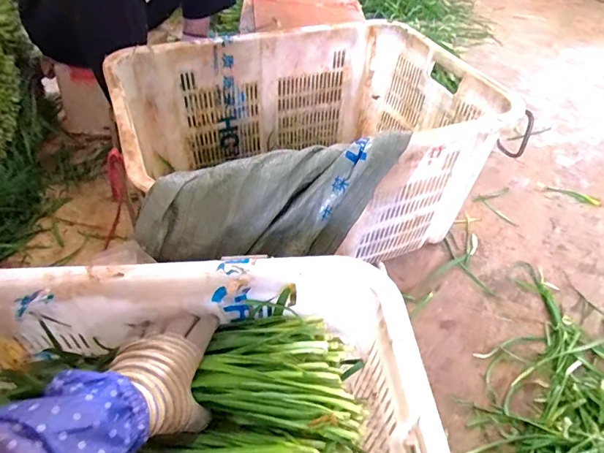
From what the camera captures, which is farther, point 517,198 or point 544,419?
point 517,198

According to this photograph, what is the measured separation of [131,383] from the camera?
1.149 feet

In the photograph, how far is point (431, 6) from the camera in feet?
5.96

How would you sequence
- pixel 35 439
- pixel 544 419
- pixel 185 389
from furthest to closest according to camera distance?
pixel 544 419 → pixel 185 389 → pixel 35 439

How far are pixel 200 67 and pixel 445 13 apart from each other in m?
1.40

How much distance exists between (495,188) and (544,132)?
334 mm

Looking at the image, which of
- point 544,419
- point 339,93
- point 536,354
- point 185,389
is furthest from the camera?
point 339,93

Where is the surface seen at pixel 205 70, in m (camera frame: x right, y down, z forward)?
(-0.199, -0.322, 0.854)

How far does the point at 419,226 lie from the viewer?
82.1cm

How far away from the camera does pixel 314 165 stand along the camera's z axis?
566 mm

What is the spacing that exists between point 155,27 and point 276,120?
465 millimetres

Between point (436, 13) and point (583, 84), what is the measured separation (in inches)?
26.97

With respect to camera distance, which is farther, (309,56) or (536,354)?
(309,56)

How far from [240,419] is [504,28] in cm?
187.9

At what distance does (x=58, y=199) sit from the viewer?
972mm

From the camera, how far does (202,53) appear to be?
0.83 meters

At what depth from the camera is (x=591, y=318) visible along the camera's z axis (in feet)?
2.66

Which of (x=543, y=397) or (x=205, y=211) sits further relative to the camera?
(x=543, y=397)

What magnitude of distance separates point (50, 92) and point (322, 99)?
29.84 inches

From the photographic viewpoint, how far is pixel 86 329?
49.2 centimetres

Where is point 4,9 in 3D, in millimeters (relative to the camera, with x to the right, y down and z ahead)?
(-710, -516, 985)

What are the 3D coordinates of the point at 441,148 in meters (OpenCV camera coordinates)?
(0.228, -0.128, 0.678)

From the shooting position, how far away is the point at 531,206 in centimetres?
102.9
